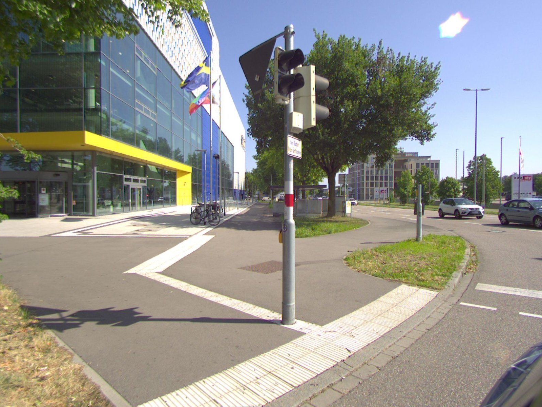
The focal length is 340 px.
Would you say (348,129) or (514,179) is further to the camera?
(514,179)

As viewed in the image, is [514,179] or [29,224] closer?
[29,224]

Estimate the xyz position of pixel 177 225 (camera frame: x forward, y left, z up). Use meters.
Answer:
(17.94, 5.06, -1.16)

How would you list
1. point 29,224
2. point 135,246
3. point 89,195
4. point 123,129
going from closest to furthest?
point 135,246 → point 29,224 → point 89,195 → point 123,129

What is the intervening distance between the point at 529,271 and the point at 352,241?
5458mm

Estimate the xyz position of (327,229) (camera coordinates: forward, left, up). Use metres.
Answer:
(15.56, -2.57, -1.12)

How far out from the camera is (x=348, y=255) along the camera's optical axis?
8.59 meters

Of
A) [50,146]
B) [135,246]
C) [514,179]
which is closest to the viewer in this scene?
[135,246]

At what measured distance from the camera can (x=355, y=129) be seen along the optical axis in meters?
18.7

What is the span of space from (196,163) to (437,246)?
1695 inches

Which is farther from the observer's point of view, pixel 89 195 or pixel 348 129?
pixel 89 195

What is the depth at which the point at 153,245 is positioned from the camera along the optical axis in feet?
37.5

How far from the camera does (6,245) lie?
11.6 meters

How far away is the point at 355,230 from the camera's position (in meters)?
15.5

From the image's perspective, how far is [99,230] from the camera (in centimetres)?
1557

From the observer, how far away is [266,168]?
53.7 m

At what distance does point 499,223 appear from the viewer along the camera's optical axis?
20.3m

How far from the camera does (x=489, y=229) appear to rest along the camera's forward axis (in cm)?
1684

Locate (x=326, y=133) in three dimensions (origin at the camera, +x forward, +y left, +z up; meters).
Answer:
(17.67, -2.86, 3.49)

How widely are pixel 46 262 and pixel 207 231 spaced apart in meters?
7.61

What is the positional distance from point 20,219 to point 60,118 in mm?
17558

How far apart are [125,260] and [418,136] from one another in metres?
18.0

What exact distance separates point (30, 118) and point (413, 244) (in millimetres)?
40693
